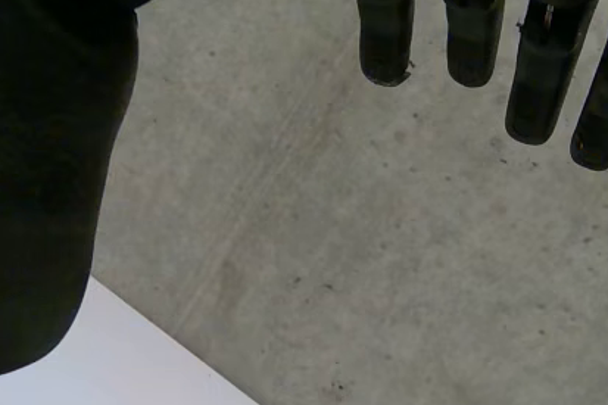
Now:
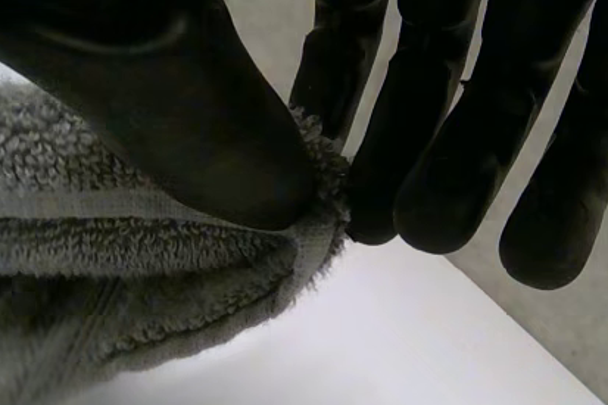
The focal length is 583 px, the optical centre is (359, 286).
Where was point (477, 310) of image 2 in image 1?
out of view
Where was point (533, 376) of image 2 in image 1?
out of view
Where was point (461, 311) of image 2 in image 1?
out of view
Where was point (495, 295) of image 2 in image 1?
out of view
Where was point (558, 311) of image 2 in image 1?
out of view
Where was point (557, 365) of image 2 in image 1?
out of view
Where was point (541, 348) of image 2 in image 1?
out of view
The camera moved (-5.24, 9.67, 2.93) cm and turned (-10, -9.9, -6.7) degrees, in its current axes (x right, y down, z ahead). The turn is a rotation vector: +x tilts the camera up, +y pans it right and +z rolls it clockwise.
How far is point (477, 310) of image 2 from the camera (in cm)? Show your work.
Match in image 1: out of view, so can't triangulate
Estimated depth ≈ 62.8 cm
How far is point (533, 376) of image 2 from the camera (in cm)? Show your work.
Match in image 1: out of view, so can't triangulate
Estimated depth ≈ 58.1 cm
